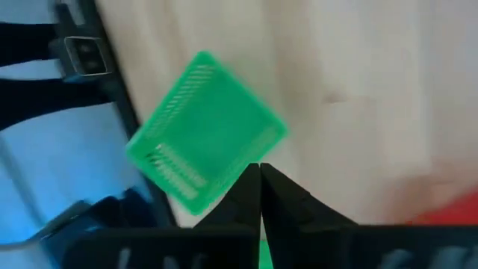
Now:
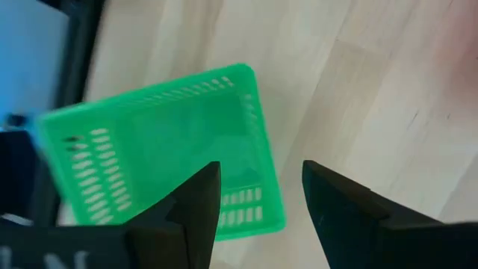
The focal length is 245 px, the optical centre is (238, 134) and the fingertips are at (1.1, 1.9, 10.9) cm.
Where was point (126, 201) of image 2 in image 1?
[203, 181]
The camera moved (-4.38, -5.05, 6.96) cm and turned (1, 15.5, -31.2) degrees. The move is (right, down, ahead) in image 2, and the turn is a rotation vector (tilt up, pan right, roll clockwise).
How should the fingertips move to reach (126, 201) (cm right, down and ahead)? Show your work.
In image 1: (203, 181)
Lens distortion: small
With the camera's turn undone = (203, 181) rotated by (-1, -15.5, 31.2) degrees = (111, 144)
Parallax in y = 144 - 201 = -57 px
Pixels from centre = 144 - 134 = 10 px
Depth = (focal length * move down - pixels from centre * move ahead) / parallax = (245 * (-5.05) - 10 * 6.96) / (-57) = (-1237.25 - 69.6) / (-57) = -1306.85 / (-57) = 22.9 cm
Right of the camera = (x - centre x) * depth / focal length = (126 - 238) * 22.9 / 245 = -10.5 cm
Down from the camera = (y - centre y) * depth / focal length = (201 - 134) * 22.9 / 245 = 6.3 cm
Offset = (right, down, depth) - fingertips = (-10.5, 6.3, 22.9) - (1.1, 1.9, 10.9) = (-11.6, 4.4, 12.0) cm
Between the fingers? no
